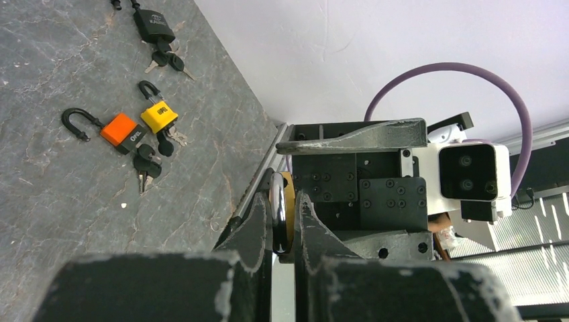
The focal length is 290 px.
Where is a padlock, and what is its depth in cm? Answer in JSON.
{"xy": [159, 117], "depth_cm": 43.2}
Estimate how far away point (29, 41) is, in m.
0.340
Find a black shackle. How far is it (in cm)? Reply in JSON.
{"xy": [72, 111], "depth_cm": 35.0}
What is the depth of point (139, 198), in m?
0.393
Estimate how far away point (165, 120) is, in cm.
43.9
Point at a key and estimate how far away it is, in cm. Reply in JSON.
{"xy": [176, 63], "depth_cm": 52.8}
